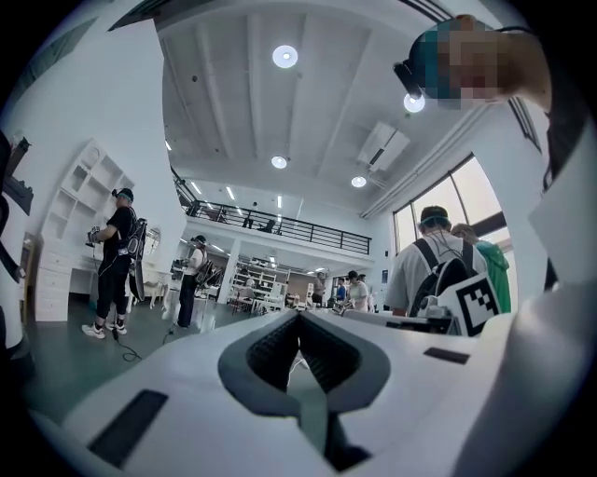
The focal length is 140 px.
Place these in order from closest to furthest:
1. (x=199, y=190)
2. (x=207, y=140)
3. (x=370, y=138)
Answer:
(x=370, y=138) → (x=207, y=140) → (x=199, y=190)

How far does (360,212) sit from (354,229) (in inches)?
36.33

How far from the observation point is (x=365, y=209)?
6.490 meters

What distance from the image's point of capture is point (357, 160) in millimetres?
5095

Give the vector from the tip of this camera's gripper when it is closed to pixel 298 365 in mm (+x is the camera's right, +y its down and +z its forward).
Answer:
(10, 1831, 1568)

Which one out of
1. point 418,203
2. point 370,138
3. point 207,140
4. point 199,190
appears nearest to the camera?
point 370,138

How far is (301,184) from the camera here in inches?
253.40

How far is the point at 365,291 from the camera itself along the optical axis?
267.3 cm

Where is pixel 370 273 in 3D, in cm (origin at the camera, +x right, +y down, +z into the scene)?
(307.9, 142.2, 544.7)

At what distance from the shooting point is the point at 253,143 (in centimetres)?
549.2

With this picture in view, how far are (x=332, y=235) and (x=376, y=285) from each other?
2.708 metres

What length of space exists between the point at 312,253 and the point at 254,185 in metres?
4.277

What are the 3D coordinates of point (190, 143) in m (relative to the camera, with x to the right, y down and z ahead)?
(-5.433, -4.941, 5.243)

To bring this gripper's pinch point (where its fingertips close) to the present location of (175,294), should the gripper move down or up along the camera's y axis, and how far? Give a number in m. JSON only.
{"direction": "down", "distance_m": 1.341}

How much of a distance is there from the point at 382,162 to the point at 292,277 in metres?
6.952

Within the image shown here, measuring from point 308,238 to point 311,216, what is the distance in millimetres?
1462

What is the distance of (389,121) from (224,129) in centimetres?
634.5

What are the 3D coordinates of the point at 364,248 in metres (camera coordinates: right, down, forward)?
(2.952, 0.376, 5.880)

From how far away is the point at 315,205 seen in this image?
6.872m

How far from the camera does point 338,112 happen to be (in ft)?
11.940

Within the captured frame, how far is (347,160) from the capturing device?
17.150 ft

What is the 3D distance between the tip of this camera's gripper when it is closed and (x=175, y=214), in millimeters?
3941

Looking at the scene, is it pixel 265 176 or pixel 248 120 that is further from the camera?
pixel 265 176

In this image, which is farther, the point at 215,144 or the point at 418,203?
the point at 215,144

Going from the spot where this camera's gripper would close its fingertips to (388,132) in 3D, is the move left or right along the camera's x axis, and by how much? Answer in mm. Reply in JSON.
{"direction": "right", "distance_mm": 2722}

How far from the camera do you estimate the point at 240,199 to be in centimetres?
856.2
